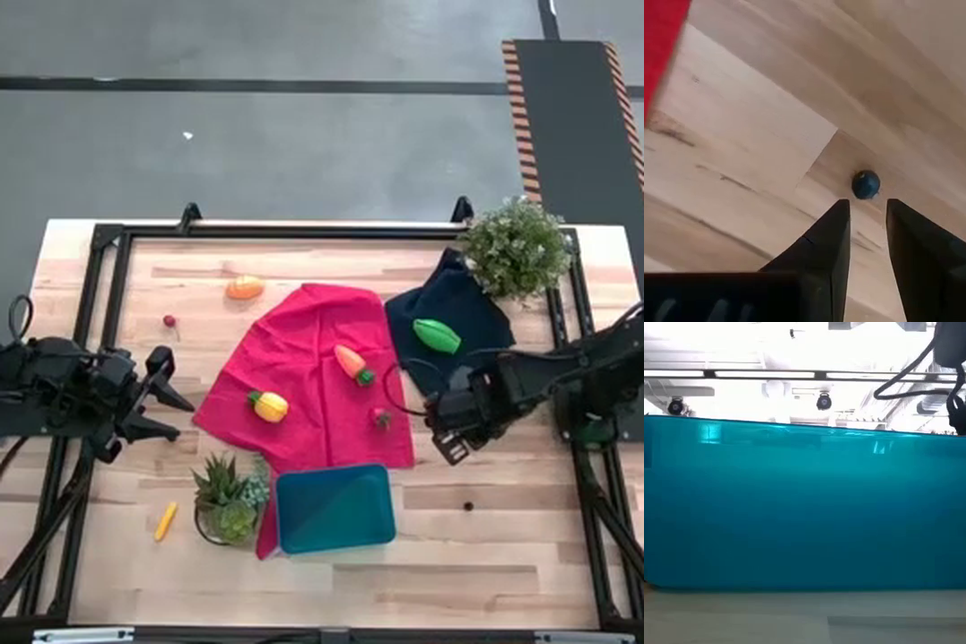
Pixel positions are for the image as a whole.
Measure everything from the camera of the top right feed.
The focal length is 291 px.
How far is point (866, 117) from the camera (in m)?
0.146
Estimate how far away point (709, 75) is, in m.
0.137
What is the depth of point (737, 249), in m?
0.175
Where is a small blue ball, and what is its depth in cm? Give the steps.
Position in the image: (865, 184)
Opposite edges: (866, 170), (866, 199)
Apparent size = 199 - 170 = 29 px
Real size ~ 1.5 cm
Distance = focal length * real size / apparent size = 291 * 1.5 / 29 = 15.1 cm
